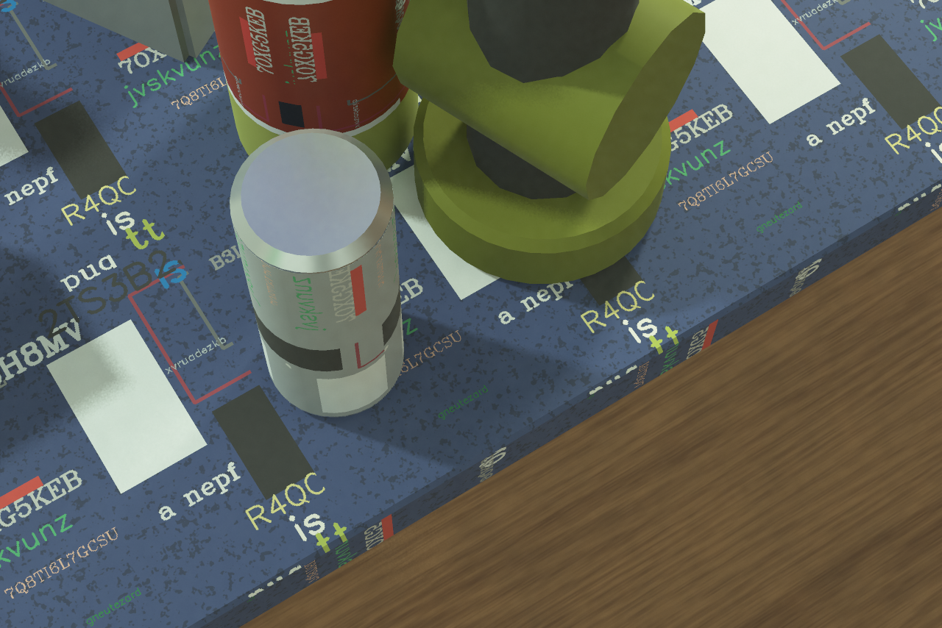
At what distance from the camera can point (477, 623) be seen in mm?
1623

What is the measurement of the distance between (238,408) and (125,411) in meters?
0.04

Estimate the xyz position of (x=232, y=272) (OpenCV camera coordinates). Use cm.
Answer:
(-9.5, -1.7, 71.7)

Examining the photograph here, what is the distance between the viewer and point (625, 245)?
70.9cm

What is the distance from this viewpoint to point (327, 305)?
0.60 metres

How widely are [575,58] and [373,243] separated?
0.09 m

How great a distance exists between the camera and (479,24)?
60.6 centimetres

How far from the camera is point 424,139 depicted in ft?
2.31

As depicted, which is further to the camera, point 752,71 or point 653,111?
point 752,71

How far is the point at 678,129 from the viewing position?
0.75 meters

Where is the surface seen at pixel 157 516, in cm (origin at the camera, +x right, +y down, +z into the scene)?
(-11.7, 7.6, 67.4)

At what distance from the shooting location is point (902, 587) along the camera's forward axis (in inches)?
64.54

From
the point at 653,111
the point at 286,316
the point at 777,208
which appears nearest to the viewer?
the point at 286,316

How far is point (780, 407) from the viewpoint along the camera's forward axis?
1.71m

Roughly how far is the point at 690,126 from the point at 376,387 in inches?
7.05

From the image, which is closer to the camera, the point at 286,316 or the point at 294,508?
the point at 286,316

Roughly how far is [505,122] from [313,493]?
160 mm

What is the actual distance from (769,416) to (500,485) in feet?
0.87

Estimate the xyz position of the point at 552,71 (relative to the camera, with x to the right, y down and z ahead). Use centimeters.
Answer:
(2.7, -8.2, 60.7)

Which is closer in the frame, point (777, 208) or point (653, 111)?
point (653, 111)

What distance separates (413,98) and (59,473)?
0.662ft

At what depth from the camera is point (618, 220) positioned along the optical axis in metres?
0.69

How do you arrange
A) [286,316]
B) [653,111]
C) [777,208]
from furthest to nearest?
[777,208] > [653,111] > [286,316]
